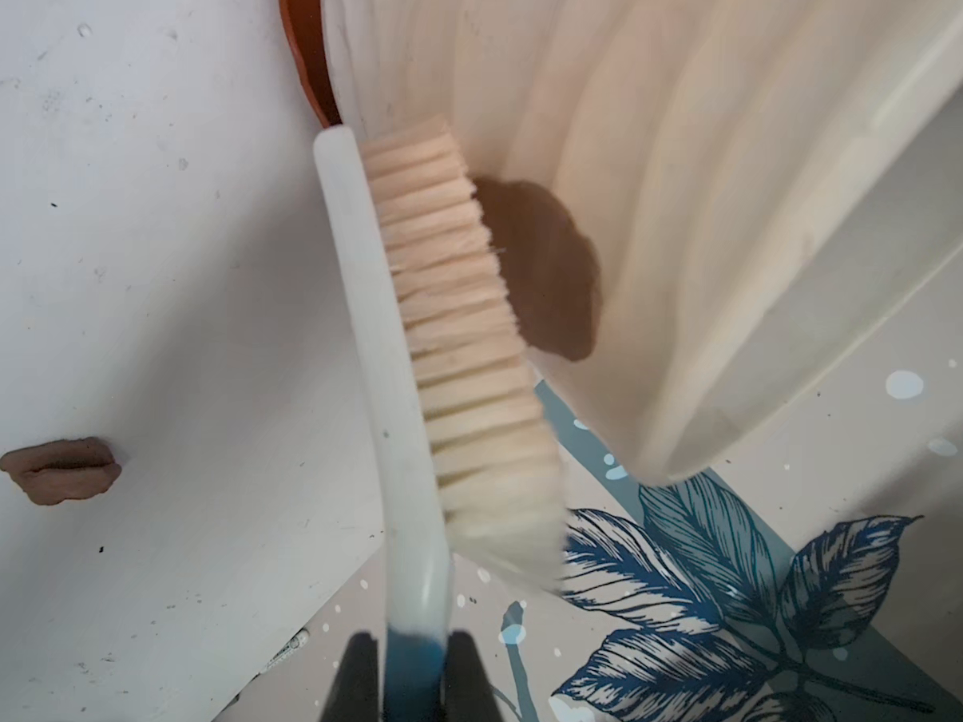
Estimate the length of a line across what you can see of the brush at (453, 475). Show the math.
Real size: about 2.8 cm
Endpoints: (380, 483), (560, 465)
Size in the image = sqrt((560 - 380)^2 + (483 - 465)^2) = 181 px
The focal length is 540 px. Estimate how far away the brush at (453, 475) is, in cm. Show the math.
Distance = focal length * real size / size in the image = 540 * 2.8 / 181 = 8.4 cm
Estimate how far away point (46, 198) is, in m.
0.179
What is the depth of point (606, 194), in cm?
9.6
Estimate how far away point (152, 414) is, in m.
0.270
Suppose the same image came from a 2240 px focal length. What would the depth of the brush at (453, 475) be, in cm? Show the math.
Distance = focal length * real size / size in the image = 2240 * 2.8 / 181 = 34.7 cm
